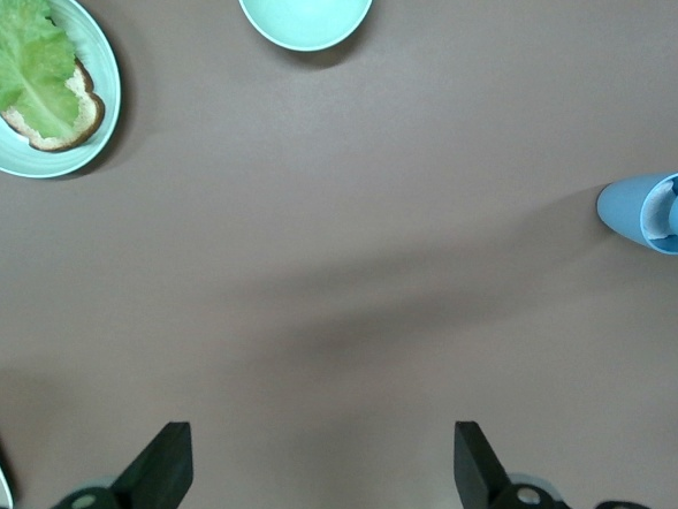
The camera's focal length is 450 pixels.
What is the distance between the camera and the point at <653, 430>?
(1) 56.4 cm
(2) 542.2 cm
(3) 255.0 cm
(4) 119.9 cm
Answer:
1
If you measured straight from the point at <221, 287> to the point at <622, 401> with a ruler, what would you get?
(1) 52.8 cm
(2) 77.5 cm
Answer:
1
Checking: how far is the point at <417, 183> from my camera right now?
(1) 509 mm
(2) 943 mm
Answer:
1
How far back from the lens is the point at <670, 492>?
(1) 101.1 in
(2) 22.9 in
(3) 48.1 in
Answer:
2
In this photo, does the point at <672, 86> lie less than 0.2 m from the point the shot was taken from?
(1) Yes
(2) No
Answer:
2
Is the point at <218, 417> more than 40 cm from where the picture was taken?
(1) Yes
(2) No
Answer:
1
